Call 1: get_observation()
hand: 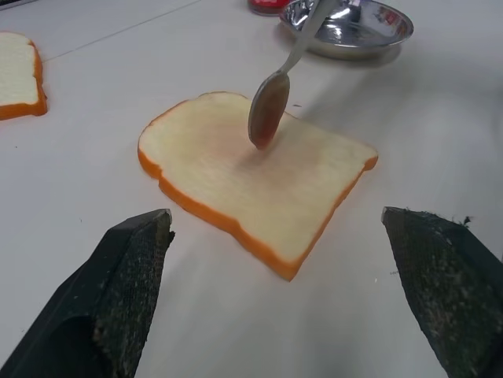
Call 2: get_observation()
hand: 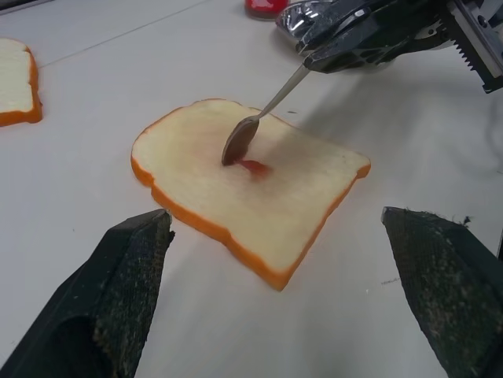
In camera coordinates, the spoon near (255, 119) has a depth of nineteen centimetres.
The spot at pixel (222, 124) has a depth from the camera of twenty-two centimetres.
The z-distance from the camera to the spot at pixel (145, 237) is eight centimetres.
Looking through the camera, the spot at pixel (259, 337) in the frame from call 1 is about fourteen centimetres away.
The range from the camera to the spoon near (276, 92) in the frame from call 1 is seventeen centimetres.
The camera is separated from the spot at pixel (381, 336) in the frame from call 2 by fourteen centimetres.
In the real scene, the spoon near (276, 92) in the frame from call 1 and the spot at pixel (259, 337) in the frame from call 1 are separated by twelve centimetres, point to point.
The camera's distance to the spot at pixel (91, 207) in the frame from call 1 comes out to eighteen centimetres.
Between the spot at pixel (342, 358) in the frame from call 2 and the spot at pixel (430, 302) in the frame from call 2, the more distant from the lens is the spot at pixel (342, 358) in the frame from call 2.
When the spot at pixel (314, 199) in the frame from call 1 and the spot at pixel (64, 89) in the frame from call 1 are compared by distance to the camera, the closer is the spot at pixel (314, 199) in the frame from call 1.
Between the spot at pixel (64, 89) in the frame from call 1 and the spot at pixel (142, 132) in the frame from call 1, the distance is eleven centimetres.
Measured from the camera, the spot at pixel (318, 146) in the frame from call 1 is twenty-one centimetres away.
